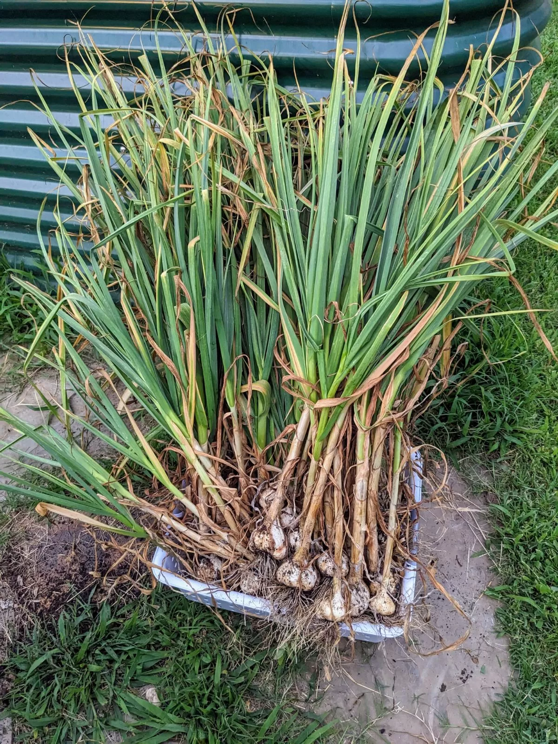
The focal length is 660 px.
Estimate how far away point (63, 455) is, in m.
0.933
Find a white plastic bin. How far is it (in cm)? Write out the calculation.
Location: (263, 606)
Opposite edges: (156, 580), (415, 573)
Span in pixels = √((415 - 156)² + (580 - 573)²) = 259 px
Actual span ≈ 40.0 cm
Distance = focal length × actual span / span in pixels = 660 × 40.0 / 259 = 101.9 cm
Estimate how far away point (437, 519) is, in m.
1.292
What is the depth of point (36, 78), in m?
1.402
